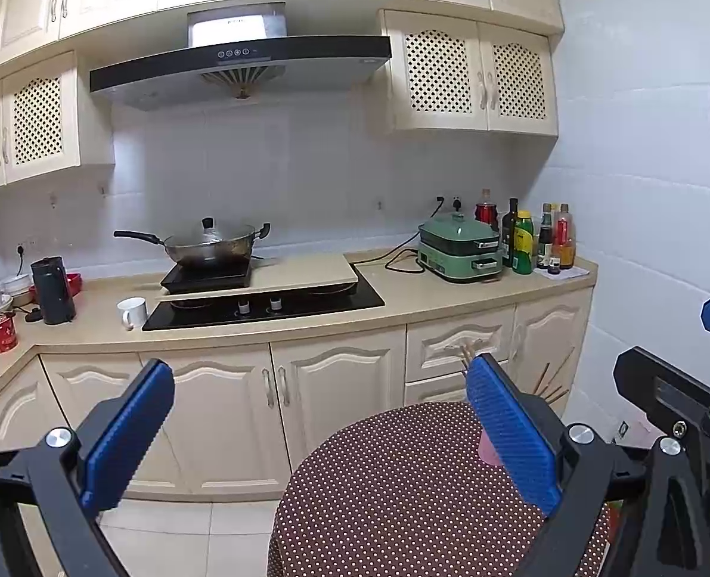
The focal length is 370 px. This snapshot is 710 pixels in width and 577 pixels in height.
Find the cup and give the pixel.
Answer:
(487, 449)

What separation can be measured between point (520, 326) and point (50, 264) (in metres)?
1.610

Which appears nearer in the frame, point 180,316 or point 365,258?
point 180,316

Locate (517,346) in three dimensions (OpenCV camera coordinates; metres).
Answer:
(0.572, 0.209, 1.203)

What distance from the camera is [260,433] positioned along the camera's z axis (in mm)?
1088

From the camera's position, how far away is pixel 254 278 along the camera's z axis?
114.3 centimetres

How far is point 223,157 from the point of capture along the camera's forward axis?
4.276ft

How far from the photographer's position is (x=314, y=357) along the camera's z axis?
3.388 ft

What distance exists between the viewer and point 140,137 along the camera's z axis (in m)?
1.194

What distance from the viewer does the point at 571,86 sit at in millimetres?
1084

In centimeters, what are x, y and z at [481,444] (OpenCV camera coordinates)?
(23.6, 28.9, 61.0)

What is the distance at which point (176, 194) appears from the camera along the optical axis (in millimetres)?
1303

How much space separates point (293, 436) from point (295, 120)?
1152 millimetres

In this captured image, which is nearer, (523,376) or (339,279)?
(339,279)

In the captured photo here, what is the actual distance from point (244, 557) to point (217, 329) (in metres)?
0.809

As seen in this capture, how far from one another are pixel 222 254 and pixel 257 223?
1.213 feet

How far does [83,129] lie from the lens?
91.1cm

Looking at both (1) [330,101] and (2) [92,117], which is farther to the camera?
(1) [330,101]
